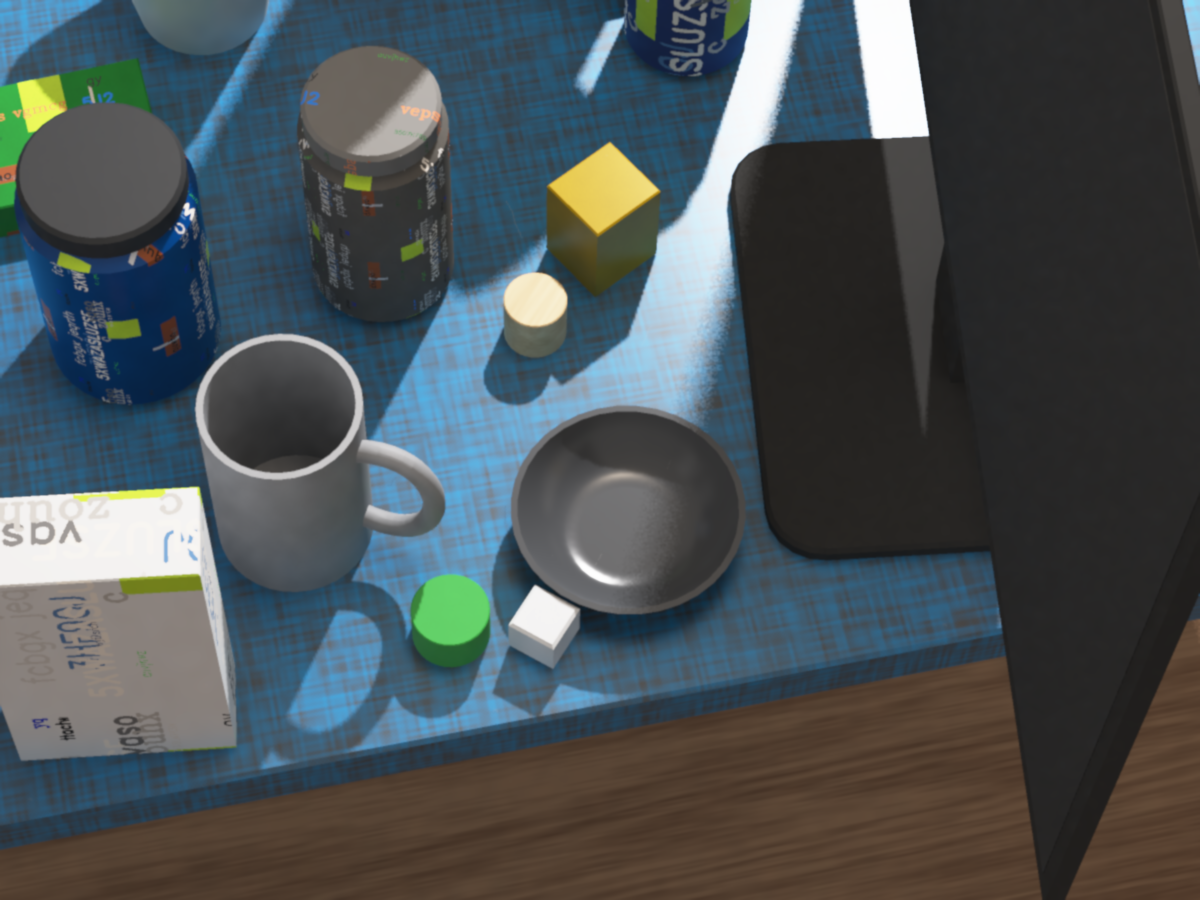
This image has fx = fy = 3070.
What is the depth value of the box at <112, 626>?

~4ft

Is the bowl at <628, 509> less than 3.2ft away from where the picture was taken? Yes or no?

no

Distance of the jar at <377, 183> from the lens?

~4ft

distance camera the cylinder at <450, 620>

~4ft

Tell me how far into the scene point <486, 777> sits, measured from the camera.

~6ft

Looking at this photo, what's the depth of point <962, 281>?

~4ft

